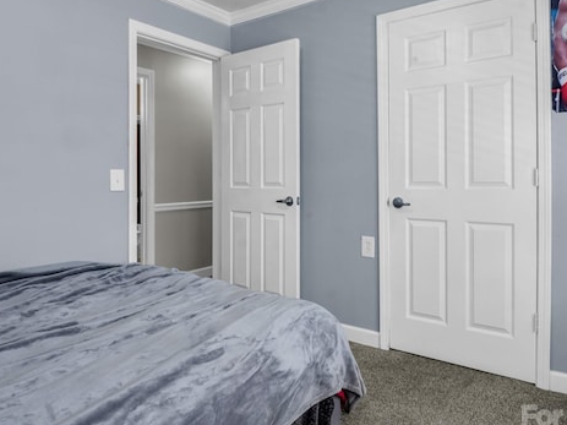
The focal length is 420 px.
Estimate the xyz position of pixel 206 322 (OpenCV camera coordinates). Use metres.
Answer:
(-0.25, 0.35, 1.35)

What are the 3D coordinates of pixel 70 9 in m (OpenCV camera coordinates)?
(-1.26, -1.20, 2.32)

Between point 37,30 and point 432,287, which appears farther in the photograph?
point 432,287

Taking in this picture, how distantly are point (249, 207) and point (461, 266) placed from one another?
60.0 inches

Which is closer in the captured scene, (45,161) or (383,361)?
(45,161)

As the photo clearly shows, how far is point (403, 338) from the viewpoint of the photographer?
2.82 meters

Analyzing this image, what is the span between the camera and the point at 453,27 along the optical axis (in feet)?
8.14

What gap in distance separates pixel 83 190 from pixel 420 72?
217 cm

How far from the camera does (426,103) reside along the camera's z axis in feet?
8.53

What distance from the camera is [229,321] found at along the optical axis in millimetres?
1361

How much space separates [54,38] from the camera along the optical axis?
226 centimetres

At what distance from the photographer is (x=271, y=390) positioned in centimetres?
124

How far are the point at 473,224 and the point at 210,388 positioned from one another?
1968mm

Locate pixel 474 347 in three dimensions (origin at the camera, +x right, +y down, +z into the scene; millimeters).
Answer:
(1092, 767, 2570)

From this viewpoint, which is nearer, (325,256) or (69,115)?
(69,115)

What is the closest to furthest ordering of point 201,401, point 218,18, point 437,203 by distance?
point 201,401 < point 437,203 < point 218,18

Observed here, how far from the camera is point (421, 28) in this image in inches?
102

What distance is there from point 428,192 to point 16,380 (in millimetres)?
2300

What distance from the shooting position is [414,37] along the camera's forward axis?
2614 millimetres

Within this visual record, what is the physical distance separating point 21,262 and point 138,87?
7.97ft

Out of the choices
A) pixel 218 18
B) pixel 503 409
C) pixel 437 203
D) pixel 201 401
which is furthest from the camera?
pixel 218 18

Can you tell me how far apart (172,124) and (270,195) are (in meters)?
1.79

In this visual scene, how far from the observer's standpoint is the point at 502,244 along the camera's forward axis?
8.00ft
